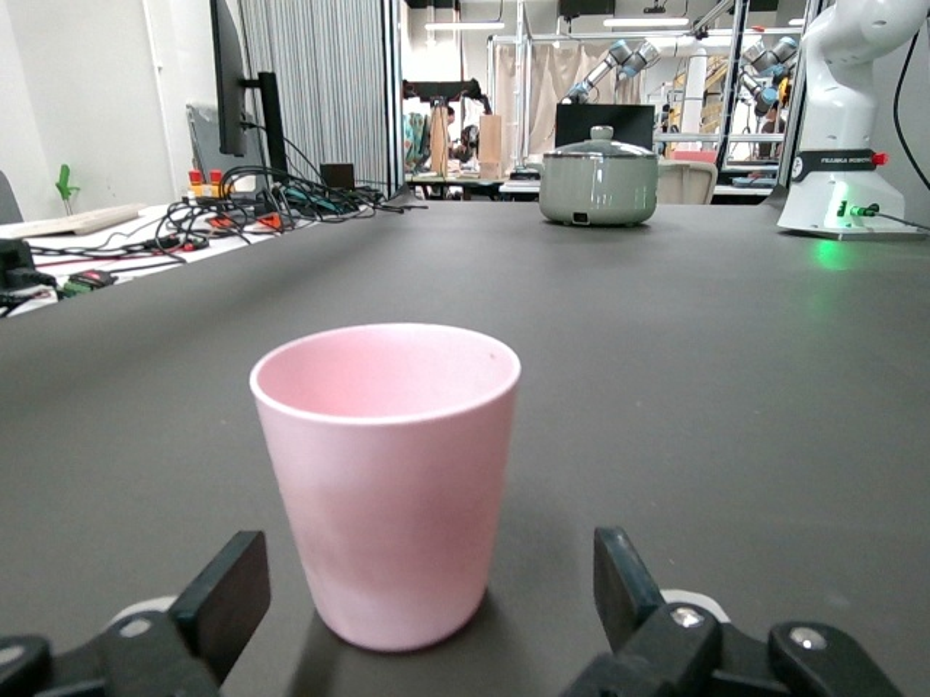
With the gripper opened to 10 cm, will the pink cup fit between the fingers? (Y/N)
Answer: Y
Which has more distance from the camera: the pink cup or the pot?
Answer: the pot
